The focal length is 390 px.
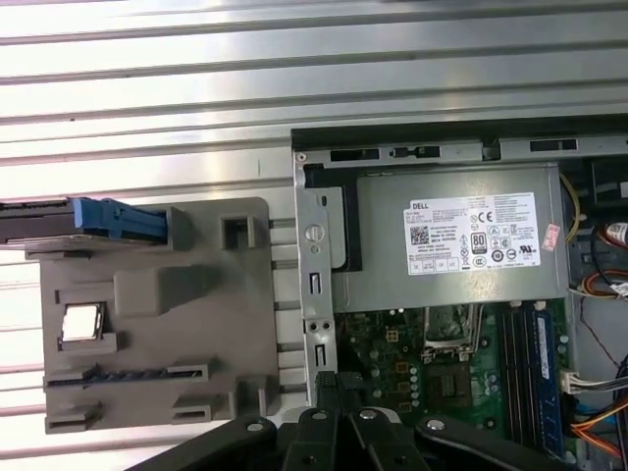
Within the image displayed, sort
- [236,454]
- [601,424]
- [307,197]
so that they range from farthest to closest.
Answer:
[601,424], [307,197], [236,454]

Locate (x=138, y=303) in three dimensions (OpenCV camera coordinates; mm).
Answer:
(-102, 38, 229)

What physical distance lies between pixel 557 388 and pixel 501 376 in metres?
0.044

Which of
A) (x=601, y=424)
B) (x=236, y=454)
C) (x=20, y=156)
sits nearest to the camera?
(x=236, y=454)

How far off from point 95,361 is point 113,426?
63mm

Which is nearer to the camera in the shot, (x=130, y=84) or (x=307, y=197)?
(x=307, y=197)

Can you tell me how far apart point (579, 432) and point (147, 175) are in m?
0.453

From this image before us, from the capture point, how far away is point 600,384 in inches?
12.69

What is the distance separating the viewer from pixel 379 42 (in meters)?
0.390

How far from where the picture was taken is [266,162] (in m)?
0.382

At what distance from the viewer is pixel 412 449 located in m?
0.094

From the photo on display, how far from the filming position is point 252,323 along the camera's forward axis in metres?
0.368

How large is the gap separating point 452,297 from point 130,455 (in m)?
0.340

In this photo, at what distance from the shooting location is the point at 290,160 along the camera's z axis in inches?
15.06

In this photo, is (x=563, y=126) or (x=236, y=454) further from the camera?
(x=563, y=126)

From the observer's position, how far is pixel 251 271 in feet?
1.216

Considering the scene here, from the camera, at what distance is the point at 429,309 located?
1.168 feet

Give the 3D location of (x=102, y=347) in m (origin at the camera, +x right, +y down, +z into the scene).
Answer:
(-0.191, 0.098, 0.352)

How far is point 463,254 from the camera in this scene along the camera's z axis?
221mm

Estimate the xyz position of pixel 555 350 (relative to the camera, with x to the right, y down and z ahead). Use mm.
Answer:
(224, 102, 354)

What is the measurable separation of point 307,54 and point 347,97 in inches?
2.33

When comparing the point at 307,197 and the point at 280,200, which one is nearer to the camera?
the point at 307,197

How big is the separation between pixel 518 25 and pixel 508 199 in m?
0.280
